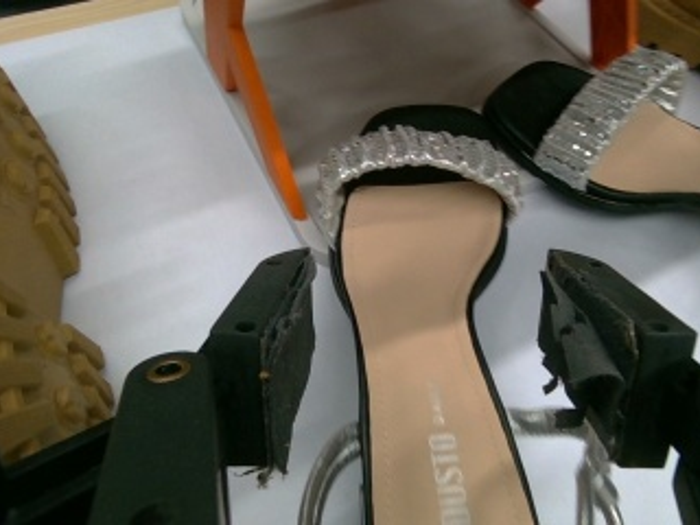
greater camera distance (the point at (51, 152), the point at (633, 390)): The point at (51, 152).
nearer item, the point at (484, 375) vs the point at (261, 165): The point at (484, 375).
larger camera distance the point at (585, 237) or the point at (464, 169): The point at (585, 237).
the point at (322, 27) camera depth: 34.3 centimeters.
